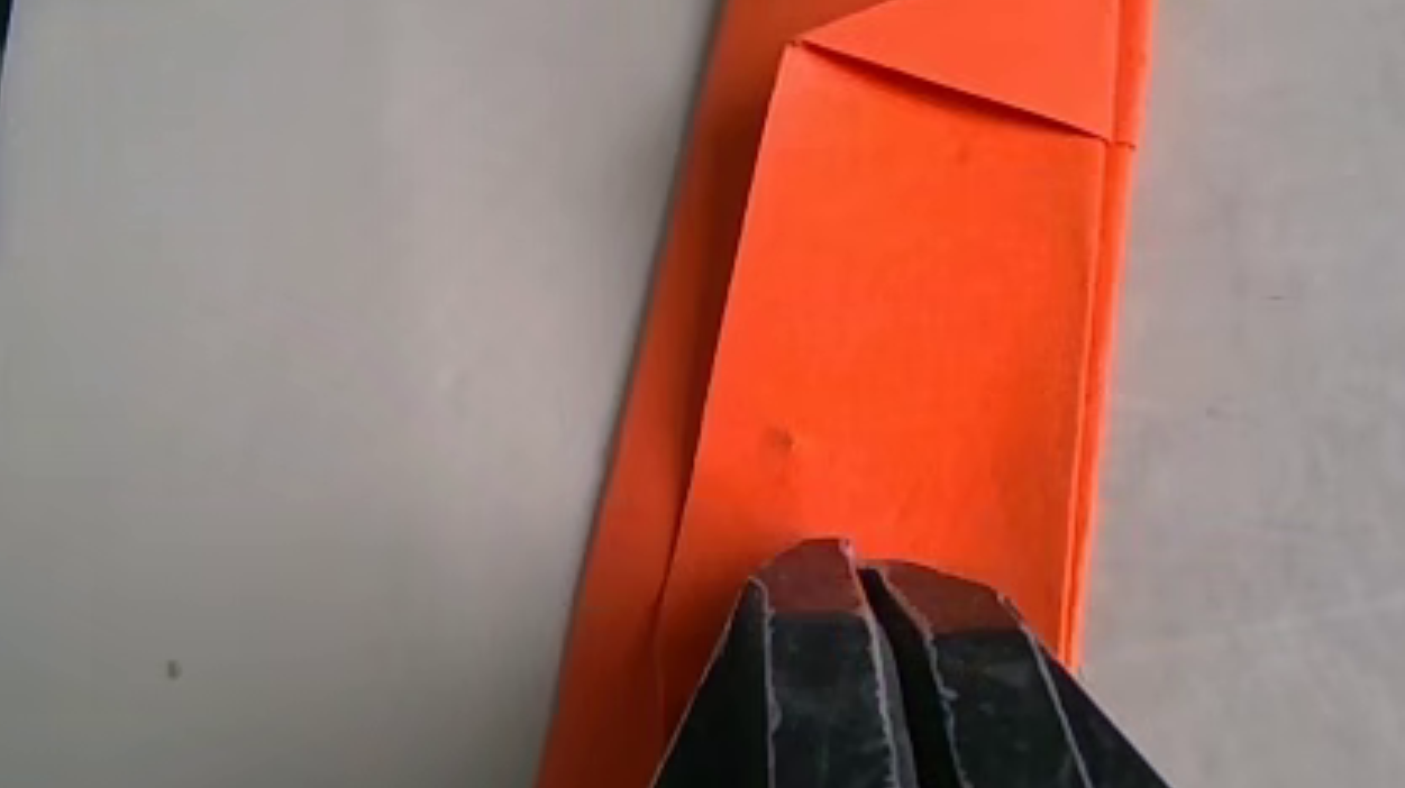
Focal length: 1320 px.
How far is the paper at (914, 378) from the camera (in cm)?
11.7
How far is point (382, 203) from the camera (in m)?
0.132
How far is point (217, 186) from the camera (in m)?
0.137
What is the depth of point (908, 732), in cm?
7.1
